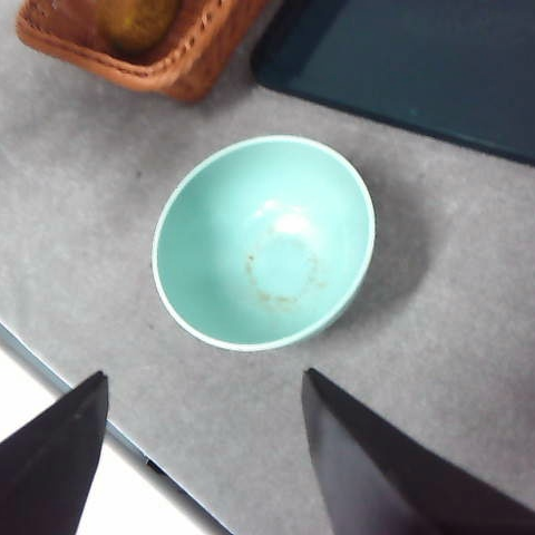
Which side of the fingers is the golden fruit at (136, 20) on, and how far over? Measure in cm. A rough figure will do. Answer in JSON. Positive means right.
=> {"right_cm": -5}
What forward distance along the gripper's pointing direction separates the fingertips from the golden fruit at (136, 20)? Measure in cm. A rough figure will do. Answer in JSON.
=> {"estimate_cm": 33}
